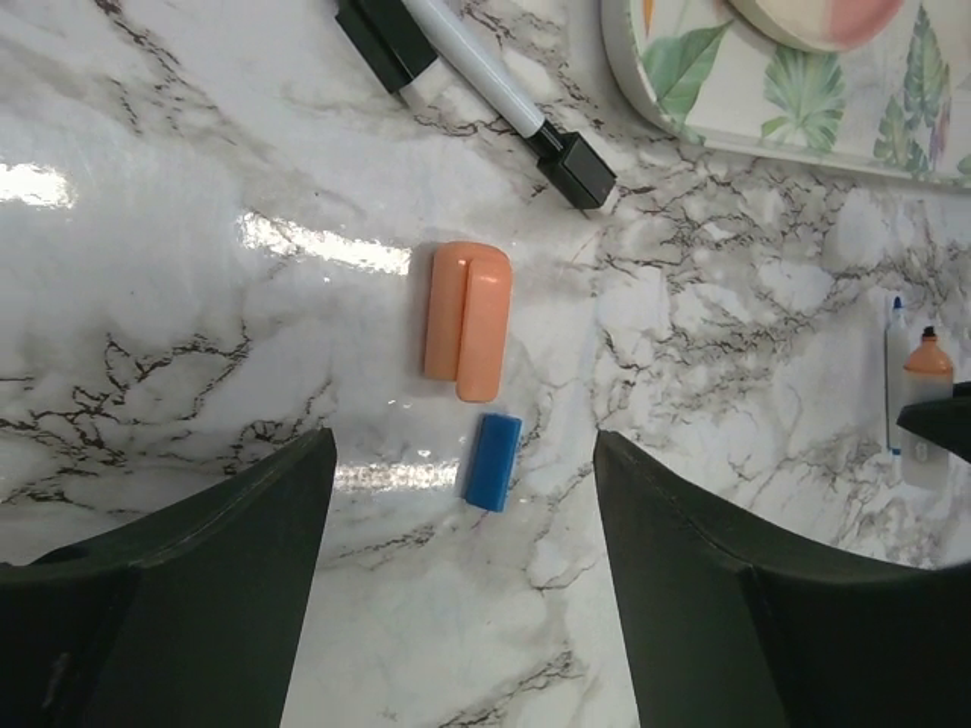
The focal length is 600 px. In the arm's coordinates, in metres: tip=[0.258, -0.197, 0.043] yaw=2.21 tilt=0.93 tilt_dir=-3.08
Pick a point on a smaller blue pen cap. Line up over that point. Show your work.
Smaller blue pen cap: at (490, 460)
Spot straight below the gripper: (400, 421)
Gap right in the image: about 0.029 m
Gap up in the image: about -0.015 m
Image right, in the arm's axes = (cos(yaw), sin(yaw)) = (cos(2.21), sin(2.21)) = (-0.597, 0.803)
Image up, in the arm's axes = (-sin(yaw), cos(yaw)) = (-0.803, -0.597)
Move = gap right * image right + gap up * image up = 0.029 * (-0.597, 0.803) + (-0.015) * (-0.803, -0.597) = (-0.005, 0.032) m
Goal = tip + move = (0.258, -0.197) + (-0.005, 0.032) = (0.253, -0.165) m
Length of the move = sqrt((-0.005)^2 + 0.032^2) = 0.032 m
Lined up already (within 0.02 m)? 0.032 >= 0.02, so no
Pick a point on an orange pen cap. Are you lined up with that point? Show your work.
Orange pen cap: at (466, 320)
Spot straight below the gripper: (400, 421)
Gap right in the image: about 0.013 m
Gap up in the image: about 0.030 m
Image right, in the arm's axes = (cos(yaw), sin(yaw)) = (cos(2.21), sin(2.21)) = (-0.597, 0.803)
Image up, in the arm's axes = (-sin(yaw), cos(yaw)) = (-0.803, -0.597)
Move = gap right * image right + gap up * image up = 0.013 * (-0.597, 0.803) + 0.030 * (-0.803, -0.597) = (-0.032, -0.007) m
Goal = tip + move = (0.258, -0.197) + (-0.032, -0.007) = (0.226, -0.204) m
Length of the move = sqrt((-0.032)^2 + (-0.007)^2) = 0.033 m
Lined up (within 0.02 m)? 0.033 >= 0.02, so no
